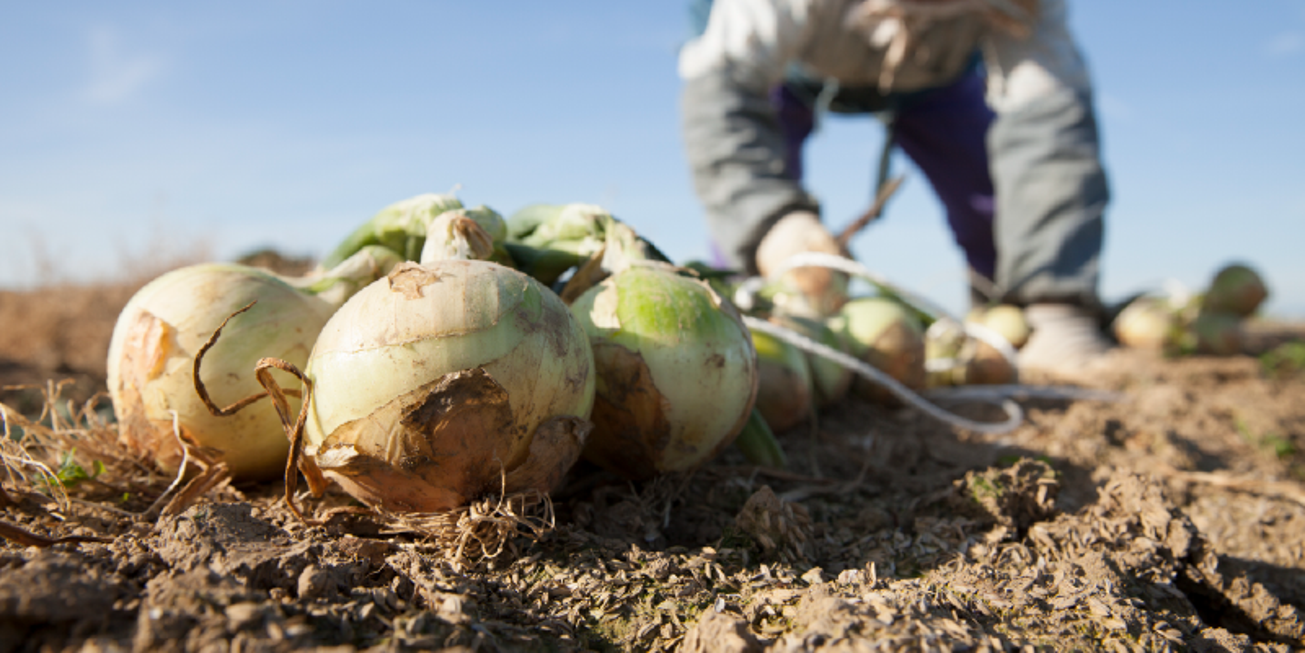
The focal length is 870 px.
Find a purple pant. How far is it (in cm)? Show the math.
Pixel: (933, 152)
Endpoints: (778, 87), (990, 188)
Size in pixels = sqrt((990 - 778)^2 + (188 - 87)^2) = 235 px
Real size: about 28.4 cm
Depth = focal length * real size / size in pixels = 870 * 28.4 / 235 = 105.1 cm
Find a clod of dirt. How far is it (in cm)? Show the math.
Pixel: (234, 546)
Endpoints: (160, 528), (310, 562)
Size in pixels = sqrt((310 - 160)^2 + (562 - 528)^2) = 154 px
Real size: about 4.2 cm
Depth = focal length * real size / size in pixels = 870 * 4.2 / 154 = 23.7 cm
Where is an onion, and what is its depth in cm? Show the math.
Pixel: (248, 340)
Endpoints: (121, 428), (382, 248)
Size in pixels = sqrt((382 - 121)^2 + (428 - 248)^2) = 317 px
Real size: about 11.2 cm
Depth = focal length * real size / size in pixels = 870 * 11.2 / 317 = 30.7 cm
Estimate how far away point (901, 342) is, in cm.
51.8
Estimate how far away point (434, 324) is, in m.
0.25
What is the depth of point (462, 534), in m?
0.27
